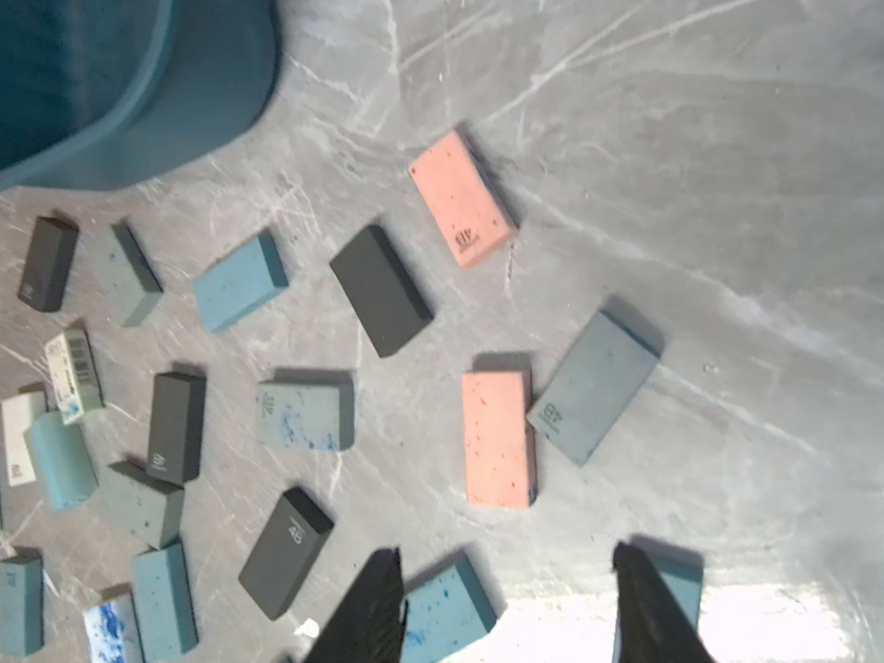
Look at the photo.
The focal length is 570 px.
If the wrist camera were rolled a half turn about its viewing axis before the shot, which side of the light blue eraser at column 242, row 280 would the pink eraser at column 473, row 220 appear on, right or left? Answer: left
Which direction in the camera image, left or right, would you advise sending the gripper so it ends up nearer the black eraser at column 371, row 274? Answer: left
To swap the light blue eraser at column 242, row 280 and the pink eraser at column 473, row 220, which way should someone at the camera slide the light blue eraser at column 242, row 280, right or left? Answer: right
